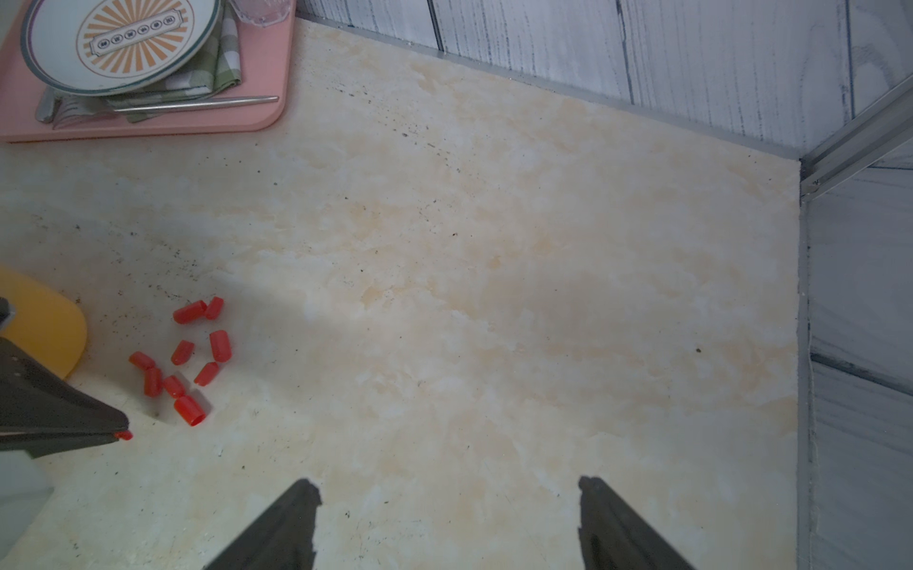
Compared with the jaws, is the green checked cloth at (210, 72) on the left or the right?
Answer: Left
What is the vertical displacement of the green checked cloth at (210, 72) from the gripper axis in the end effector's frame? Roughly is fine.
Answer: 5 in up
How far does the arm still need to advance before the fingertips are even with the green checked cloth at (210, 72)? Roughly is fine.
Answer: About 13 in
